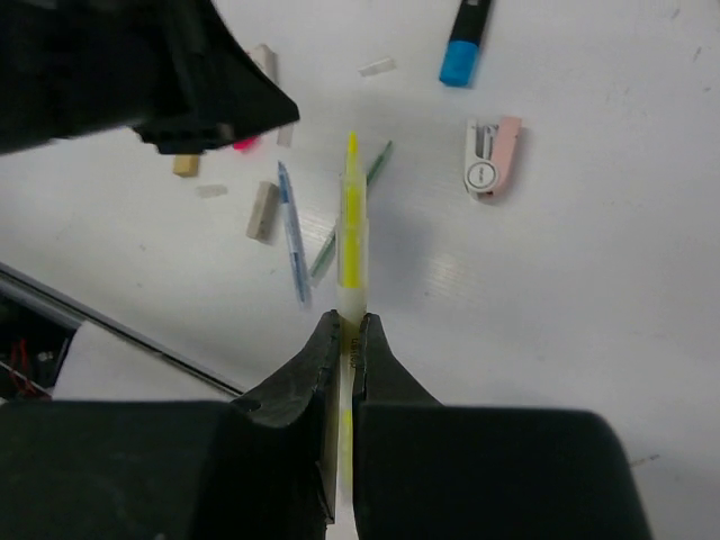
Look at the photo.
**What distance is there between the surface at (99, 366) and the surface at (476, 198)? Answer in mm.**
412 mm

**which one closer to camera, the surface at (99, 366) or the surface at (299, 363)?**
The surface at (299, 363)

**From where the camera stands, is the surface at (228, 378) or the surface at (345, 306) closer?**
The surface at (345, 306)

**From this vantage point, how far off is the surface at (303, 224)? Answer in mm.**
407 mm

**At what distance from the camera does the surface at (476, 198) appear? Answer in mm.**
355 mm

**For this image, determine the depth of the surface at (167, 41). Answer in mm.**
211 mm

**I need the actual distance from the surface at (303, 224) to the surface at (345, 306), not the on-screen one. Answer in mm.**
283 mm

